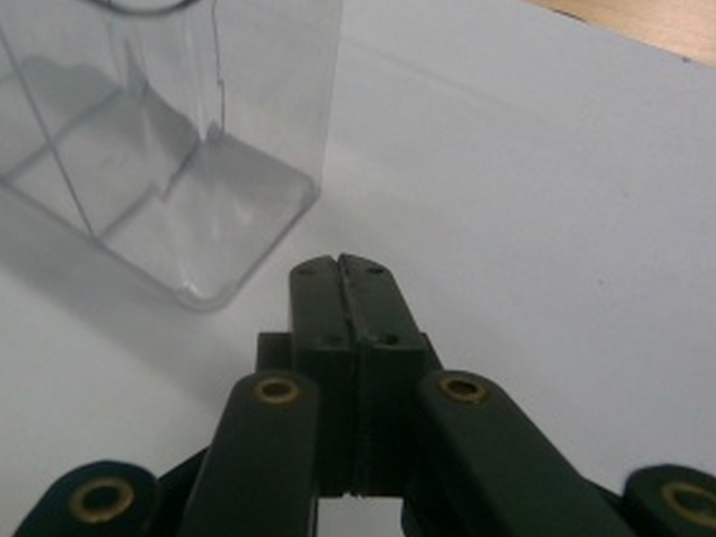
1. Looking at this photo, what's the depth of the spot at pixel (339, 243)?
Approximately 6.3 inches
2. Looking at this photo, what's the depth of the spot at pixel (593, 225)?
Approximately 7.0 inches
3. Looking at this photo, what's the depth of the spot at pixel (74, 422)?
Approximately 4.8 inches
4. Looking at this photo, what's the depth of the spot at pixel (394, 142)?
Approximately 7.4 inches
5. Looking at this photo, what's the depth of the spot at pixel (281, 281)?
Approximately 5.9 inches
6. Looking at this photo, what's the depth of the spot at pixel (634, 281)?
Approximately 6.6 inches
